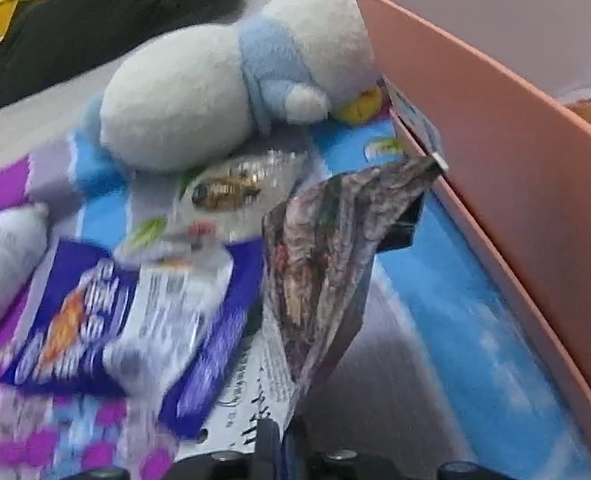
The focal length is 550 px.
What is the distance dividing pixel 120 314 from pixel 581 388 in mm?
234

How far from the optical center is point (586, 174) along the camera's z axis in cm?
10.9

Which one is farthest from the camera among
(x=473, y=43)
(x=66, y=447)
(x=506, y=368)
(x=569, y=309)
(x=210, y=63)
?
(x=210, y=63)

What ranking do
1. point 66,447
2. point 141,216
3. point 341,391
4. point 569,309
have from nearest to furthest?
point 569,309 → point 341,391 → point 66,447 → point 141,216

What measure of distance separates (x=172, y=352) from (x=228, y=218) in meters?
0.098

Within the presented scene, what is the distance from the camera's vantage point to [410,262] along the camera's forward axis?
26.0 cm

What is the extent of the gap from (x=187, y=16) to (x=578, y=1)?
475mm

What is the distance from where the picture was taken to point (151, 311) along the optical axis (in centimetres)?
28.2

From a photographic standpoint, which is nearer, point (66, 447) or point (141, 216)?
point (66, 447)

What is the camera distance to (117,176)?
452mm

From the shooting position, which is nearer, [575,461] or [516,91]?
[516,91]

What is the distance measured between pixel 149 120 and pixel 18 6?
67.3 centimetres

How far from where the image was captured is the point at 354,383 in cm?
21.9

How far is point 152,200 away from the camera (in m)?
0.411

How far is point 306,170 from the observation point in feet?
1.204

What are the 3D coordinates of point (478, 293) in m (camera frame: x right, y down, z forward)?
(0.080, 0.022, 0.230)

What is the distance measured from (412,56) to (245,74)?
0.556 feet

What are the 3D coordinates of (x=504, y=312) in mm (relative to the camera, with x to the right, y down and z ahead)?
(88, 29, 217)

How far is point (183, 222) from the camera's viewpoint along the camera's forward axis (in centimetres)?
33.4

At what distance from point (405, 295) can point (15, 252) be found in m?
0.307

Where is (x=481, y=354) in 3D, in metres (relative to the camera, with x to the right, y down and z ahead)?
(0.074, 0.044, 0.206)

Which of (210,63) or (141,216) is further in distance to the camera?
(141,216)

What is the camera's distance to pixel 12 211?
0.416 m
